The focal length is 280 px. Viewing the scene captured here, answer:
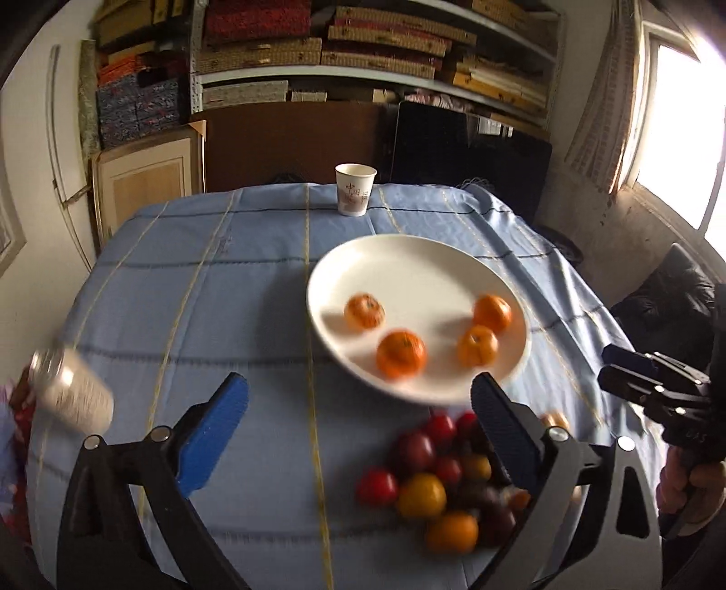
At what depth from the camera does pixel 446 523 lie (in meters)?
0.139

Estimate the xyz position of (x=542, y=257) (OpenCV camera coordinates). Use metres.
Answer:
(0.360, -0.082, 0.461)

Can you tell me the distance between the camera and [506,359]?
25.8cm

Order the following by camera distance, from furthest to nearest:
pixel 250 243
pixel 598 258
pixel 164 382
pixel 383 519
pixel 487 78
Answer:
pixel 598 258 → pixel 487 78 → pixel 250 243 → pixel 164 382 → pixel 383 519

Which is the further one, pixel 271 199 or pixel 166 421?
pixel 271 199

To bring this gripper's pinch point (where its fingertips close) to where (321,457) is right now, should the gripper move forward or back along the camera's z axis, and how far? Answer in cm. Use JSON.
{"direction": "forward", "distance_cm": 6.7}

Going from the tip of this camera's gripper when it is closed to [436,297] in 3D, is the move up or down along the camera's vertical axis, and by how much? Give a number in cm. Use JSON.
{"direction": "up", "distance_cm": 3.6}

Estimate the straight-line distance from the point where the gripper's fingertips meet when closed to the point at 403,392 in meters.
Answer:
0.093

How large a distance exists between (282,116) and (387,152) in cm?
51.1

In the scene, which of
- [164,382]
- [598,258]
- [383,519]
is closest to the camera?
[383,519]

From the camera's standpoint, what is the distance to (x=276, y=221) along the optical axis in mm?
454

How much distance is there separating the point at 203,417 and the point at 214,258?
346 millimetres

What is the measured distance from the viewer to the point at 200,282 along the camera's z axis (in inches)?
12.73

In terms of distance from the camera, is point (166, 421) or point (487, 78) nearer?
point (166, 421)

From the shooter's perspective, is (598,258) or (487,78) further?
(598,258)

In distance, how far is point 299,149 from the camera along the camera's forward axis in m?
1.098

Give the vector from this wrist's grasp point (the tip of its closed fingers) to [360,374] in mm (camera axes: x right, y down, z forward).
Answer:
(1, 25, 87)

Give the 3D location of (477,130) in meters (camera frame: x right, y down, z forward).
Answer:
(0.569, -0.814, 1.077)

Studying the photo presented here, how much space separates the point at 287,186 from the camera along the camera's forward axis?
1.820ft

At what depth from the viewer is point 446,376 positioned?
0.253 metres

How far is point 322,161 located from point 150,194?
82.2 cm

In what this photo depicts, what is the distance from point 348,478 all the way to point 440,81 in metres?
1.490

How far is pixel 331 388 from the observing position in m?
0.245

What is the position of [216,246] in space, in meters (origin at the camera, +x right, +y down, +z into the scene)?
(-0.220, -0.082, 0.385)

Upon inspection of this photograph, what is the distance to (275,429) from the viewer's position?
0.687 ft

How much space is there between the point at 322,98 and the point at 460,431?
4.421ft

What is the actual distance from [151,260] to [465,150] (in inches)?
52.18
